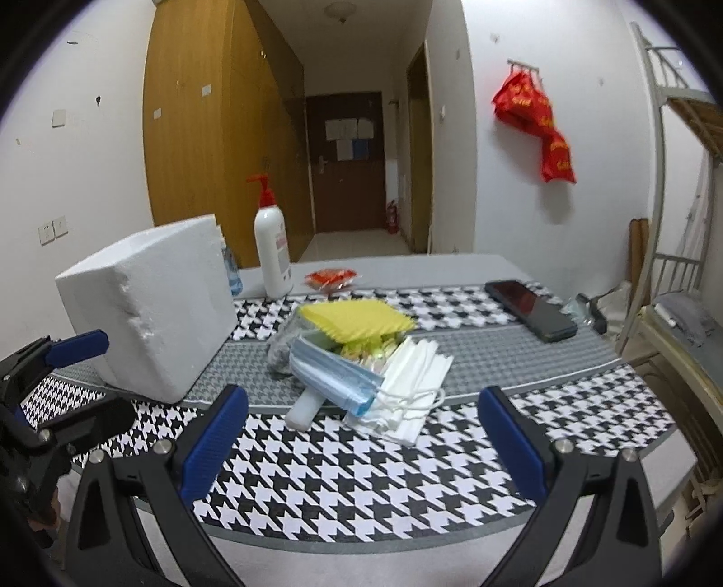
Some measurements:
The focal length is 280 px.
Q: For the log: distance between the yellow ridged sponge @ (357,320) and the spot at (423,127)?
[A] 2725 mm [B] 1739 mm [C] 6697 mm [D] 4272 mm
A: [A]
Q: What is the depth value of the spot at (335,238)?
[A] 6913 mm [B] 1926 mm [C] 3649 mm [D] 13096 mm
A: [C]
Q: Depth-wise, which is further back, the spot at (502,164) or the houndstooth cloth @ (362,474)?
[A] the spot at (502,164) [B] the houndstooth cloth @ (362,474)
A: [A]
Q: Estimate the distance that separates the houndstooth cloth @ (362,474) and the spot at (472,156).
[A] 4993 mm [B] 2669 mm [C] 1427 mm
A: [C]
